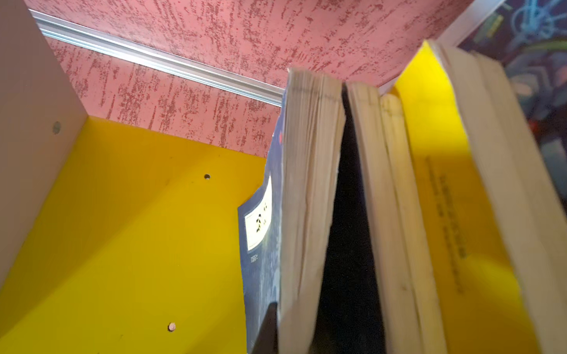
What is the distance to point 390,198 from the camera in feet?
0.29

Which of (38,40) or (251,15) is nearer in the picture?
(38,40)

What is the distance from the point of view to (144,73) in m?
0.61

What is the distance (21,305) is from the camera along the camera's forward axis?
0.641ft

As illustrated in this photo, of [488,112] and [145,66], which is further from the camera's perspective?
[145,66]

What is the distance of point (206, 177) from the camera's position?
276 millimetres

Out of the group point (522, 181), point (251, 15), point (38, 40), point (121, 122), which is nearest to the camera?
point (522, 181)

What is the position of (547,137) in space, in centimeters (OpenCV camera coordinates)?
(9.4, -1.3, 9.1)

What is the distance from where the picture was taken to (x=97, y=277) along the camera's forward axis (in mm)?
215

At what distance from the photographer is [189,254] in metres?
0.24

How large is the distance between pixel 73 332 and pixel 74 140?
0.509ft

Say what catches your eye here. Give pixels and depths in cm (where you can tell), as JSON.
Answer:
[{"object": "navy cover", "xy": [261, 265]}, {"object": "yellow cover", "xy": [444, 205], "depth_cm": 8.3}]

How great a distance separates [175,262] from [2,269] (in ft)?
0.38

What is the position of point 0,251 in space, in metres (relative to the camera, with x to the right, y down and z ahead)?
(-0.198, 0.049, 0.188)

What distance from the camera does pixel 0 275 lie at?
0.19m

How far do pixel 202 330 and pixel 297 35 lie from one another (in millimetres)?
400

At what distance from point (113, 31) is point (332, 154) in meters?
0.65

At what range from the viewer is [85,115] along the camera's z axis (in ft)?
0.84
